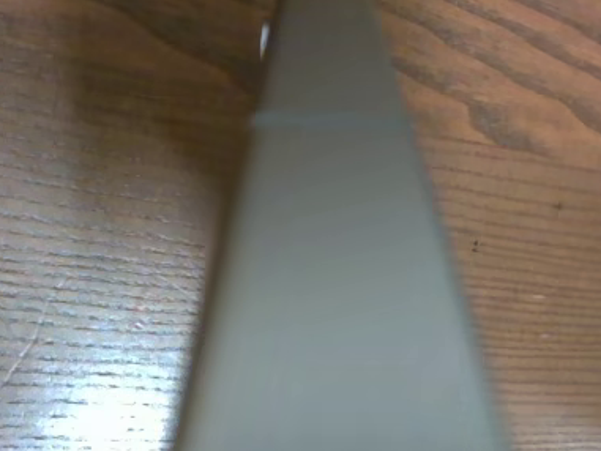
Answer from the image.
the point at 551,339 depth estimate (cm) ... 20.4
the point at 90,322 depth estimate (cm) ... 14.9
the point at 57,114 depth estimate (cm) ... 13.6
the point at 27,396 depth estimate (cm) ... 14.7
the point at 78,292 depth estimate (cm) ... 14.6
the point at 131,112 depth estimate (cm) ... 14.1
